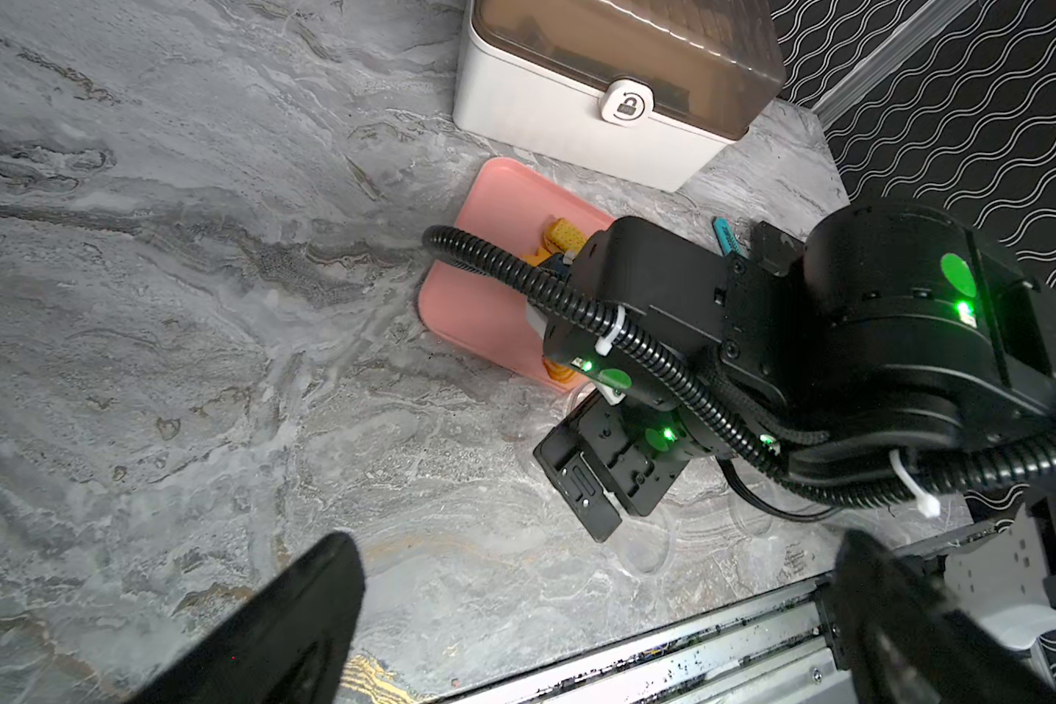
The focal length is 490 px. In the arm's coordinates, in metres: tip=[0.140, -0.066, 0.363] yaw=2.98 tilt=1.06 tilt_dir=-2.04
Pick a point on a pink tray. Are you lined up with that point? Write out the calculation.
Pink tray: at (472, 308)
Spot straight below the gripper: (380, 579)
Gap right in the image ≈ 0.040 m
Gap up in the image ≈ 0.215 m
Image right, in the arm's axes = (cos(yaw), sin(yaw)) = (cos(2.98), sin(2.98)) = (-0.987, 0.161)
Image up, in the arm's axes = (-sin(yaw), cos(yaw)) = (-0.161, -0.987)
Move = gap right × image right + gap up × image up = 0.040 × (-0.987, 0.161) + 0.215 × (-0.161, -0.987) = (-0.074, -0.206) m
Target = tip + move = (0.140, -0.066) + (-0.074, -0.206) = (0.066, -0.272) m
Length of the move = √((-0.074)² + (-0.206)²) = 0.219 m
Lined up (within 0.02 m)? 0.219 ≥ 0.02, so no
